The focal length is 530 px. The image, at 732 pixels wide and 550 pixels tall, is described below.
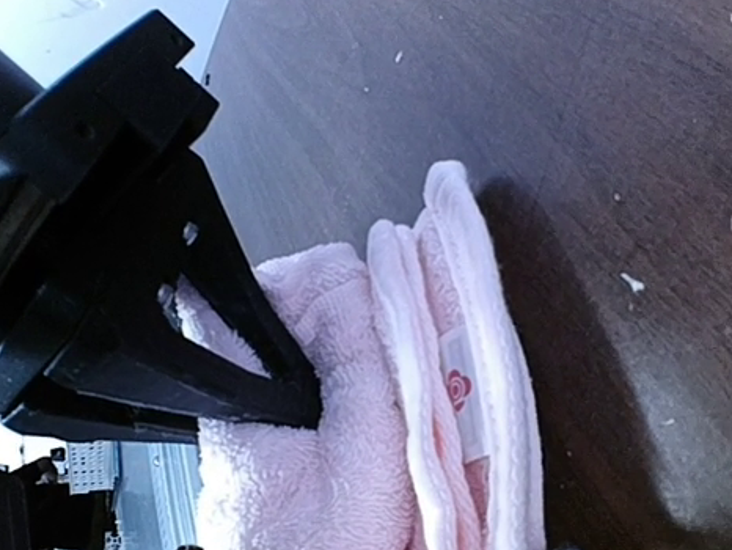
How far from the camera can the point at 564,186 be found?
0.366ft

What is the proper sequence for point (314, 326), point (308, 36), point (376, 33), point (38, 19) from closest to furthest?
point (314, 326) < point (376, 33) < point (308, 36) < point (38, 19)

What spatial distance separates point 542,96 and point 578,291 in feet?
0.16

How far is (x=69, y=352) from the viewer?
0.08m

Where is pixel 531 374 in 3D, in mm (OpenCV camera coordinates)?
(37, 22, 113)

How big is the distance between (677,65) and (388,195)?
0.10 meters

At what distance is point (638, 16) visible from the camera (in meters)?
0.10

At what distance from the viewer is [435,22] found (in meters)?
0.16

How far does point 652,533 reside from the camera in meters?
0.08

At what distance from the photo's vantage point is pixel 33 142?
0.07 metres

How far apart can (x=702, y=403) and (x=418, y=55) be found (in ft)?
0.45

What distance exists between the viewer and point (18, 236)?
0.07 meters

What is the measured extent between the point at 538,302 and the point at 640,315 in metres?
0.03

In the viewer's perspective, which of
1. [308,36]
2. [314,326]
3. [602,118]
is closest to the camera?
[602,118]

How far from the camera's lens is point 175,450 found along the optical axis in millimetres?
402

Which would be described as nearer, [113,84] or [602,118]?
[113,84]

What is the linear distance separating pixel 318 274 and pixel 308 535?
0.07 meters

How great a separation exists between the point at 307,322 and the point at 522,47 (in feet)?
0.30

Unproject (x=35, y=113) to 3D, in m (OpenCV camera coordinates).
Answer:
(-0.054, -0.027, 0.074)

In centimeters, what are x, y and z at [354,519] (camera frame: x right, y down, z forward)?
(-0.3, 5.3, 10.7)

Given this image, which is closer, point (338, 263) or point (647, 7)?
point (647, 7)

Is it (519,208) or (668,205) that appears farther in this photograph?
(519,208)

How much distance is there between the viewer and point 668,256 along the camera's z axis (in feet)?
0.29
